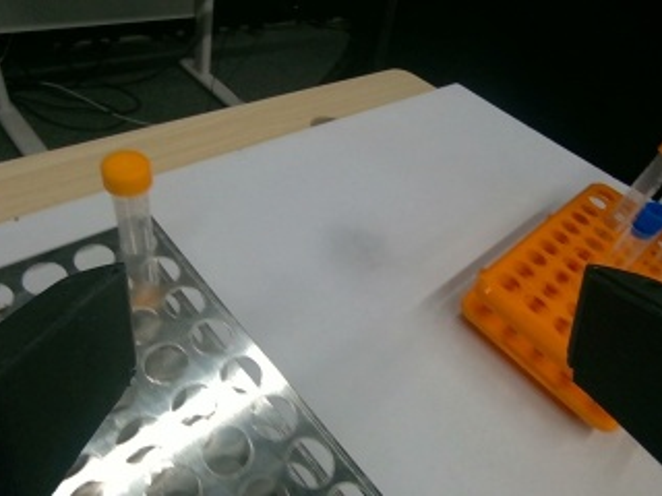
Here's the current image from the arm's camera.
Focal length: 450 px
The surface at (412, 44) sits 1.38 meters from the camera.
The surface at (315, 215) sits 0.39 meters from the camera.
The surface at (431, 46) sits 1.31 meters from the camera.
